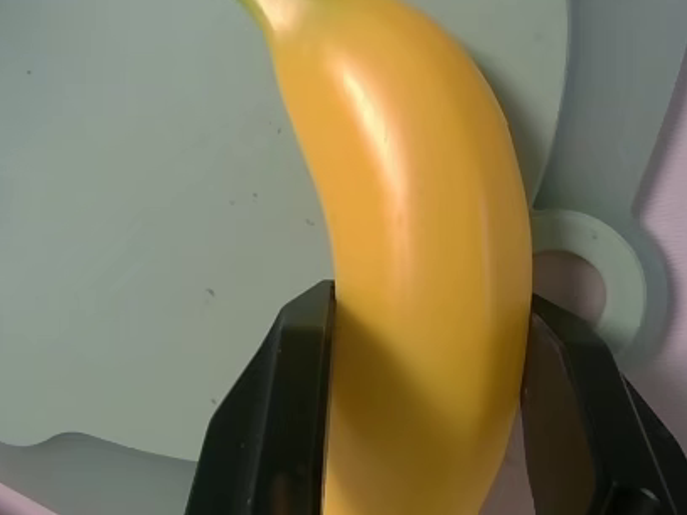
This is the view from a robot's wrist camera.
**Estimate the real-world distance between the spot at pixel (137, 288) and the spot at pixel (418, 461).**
3.2 in.

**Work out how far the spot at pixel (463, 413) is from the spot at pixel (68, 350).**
4.1 in.

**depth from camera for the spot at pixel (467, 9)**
4.9 in.

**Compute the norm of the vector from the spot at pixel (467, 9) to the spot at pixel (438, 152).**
1.5 in.

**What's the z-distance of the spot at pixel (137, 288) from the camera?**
6.2 in.

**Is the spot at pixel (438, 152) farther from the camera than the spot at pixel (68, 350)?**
No.

